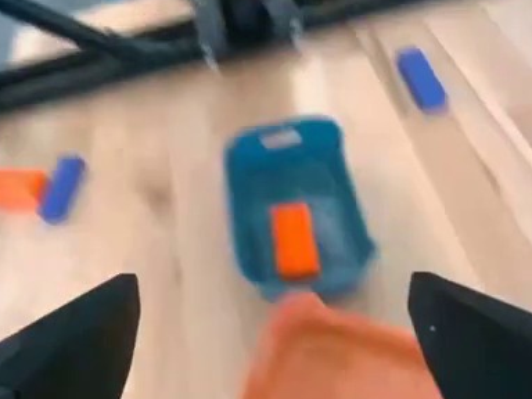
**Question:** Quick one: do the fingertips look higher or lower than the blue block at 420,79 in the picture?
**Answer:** Lower

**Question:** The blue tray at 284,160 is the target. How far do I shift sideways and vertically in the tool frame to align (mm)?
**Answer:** 37 mm right, then 42 mm down

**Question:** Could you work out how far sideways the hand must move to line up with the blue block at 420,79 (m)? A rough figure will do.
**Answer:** 0.18 m right

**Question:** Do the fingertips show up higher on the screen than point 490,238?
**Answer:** No

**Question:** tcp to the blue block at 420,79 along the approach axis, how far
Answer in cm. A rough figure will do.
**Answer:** Approx. 37 cm

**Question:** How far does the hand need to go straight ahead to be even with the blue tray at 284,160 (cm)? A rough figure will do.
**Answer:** Approx. 31 cm

